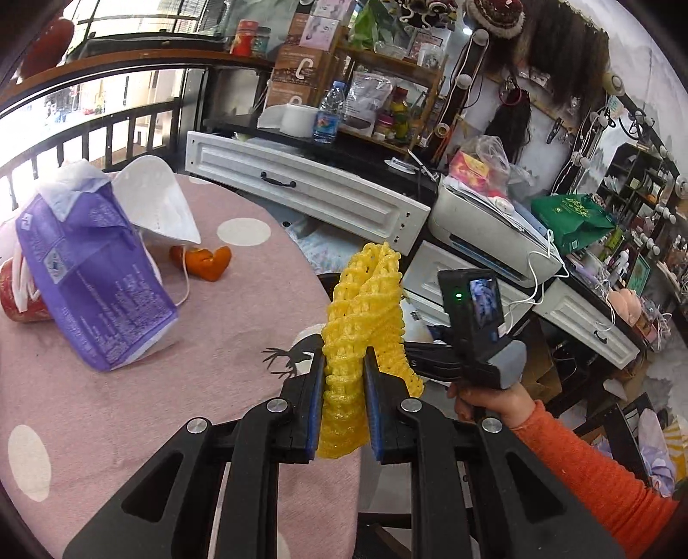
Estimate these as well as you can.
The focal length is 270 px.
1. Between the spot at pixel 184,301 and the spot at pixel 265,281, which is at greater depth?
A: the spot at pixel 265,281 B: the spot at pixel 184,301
A: the spot at pixel 265,281
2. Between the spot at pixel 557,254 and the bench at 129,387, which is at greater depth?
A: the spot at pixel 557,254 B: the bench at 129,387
A: the spot at pixel 557,254
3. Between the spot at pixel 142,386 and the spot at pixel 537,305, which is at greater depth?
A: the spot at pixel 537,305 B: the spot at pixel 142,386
A: the spot at pixel 537,305
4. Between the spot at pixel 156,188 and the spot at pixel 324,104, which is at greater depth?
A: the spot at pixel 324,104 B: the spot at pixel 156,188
A: the spot at pixel 324,104
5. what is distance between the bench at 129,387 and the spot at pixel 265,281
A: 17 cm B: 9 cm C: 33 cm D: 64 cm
A: 17 cm
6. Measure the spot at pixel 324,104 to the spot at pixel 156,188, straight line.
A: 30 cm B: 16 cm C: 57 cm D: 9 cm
C: 57 cm
